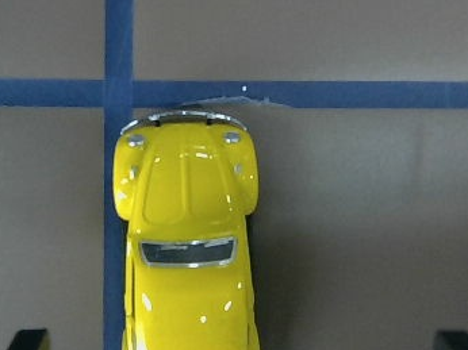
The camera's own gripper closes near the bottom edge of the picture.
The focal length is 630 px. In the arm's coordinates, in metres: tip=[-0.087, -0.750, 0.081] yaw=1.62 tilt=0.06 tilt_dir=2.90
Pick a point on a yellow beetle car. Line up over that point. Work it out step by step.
Yellow beetle car: pixel (183, 164)
Spot straight below the gripper: (230, 309)
Error right in the picture ≈ -0.014 m
Error up in the picture ≈ 0.043 m
Picture right, in the arm's axes = (cos(yaw), sin(yaw)) = (cos(1.62), sin(1.62)) = (-0.049, 0.999)
Picture up, in the arm's axes = (-sin(yaw), cos(yaw)) = (-0.999, -0.049)
Move = error right × picture right + error up × picture up = -0.014 × (-0.049, 0.999) + 0.043 × (-0.999, -0.049) = (-0.042, -0.016) m
New position = tip + move = (-0.087, -0.750) + (-0.042, -0.016) = (-0.129, -0.766) m
Distance to move = √((-0.042)² + (-0.016)²) = 0.045 m
Lined up already (within 0.02 m)? 0.045 ≥ 0.02, so no
